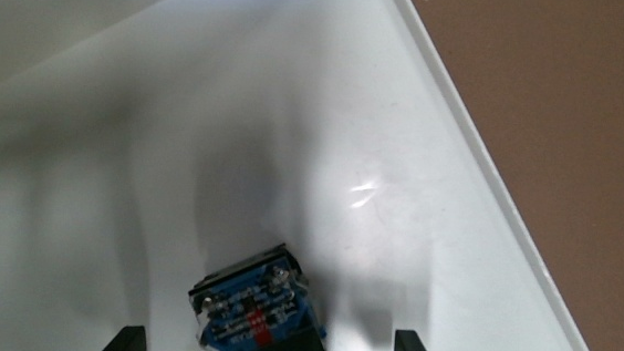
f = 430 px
[request] What sign is the open drawer seen at x=112, y=172's horizontal offset from centre if leftward counts as positive, positive or negative?
[reply] Positive.
[request] Should the camera swing right or left to bring the open drawer seen at x=112, y=172 toward the centre of the view?
[reply] Left.
